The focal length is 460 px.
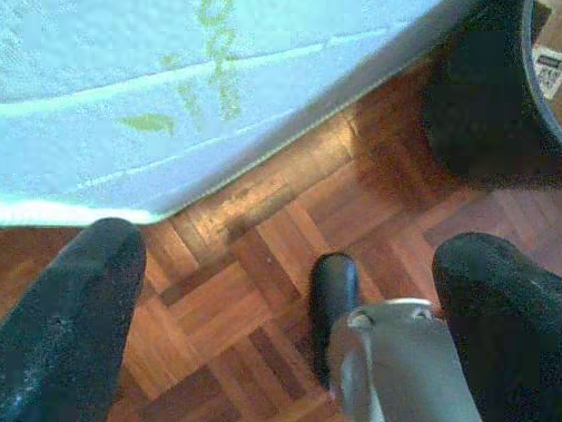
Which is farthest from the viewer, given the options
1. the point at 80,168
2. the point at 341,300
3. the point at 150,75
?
the point at 341,300

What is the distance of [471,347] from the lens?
0.088 metres

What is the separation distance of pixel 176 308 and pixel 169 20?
1.759 feet

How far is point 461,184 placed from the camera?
2.230ft

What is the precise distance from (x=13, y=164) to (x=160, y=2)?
98 millimetres

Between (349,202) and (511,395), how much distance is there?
59.6cm

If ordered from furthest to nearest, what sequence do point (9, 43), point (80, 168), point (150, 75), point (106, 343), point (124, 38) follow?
1. point (80, 168)
2. point (150, 75)
3. point (124, 38)
4. point (9, 43)
5. point (106, 343)

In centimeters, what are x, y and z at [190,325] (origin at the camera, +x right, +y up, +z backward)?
(-13.3, -16.8, -64.3)

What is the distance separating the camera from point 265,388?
64.9 cm

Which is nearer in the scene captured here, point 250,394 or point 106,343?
point 106,343

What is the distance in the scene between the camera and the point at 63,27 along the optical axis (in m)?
0.132

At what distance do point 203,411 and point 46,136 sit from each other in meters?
0.563

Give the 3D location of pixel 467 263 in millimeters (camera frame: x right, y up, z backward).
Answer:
(37, -10, -91)

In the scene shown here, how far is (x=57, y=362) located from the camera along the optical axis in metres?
0.058

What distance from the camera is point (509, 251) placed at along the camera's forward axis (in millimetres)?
87

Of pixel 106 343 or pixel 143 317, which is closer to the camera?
pixel 106 343

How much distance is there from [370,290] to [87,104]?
0.550 m

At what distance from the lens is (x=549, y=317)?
2.70 inches

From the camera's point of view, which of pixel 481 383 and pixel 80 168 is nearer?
pixel 481 383

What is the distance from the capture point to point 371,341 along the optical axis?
1.059ft

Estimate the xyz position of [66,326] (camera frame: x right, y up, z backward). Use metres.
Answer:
(-0.031, -0.016, -0.061)

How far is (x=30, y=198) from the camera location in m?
0.234

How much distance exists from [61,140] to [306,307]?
51.0 cm
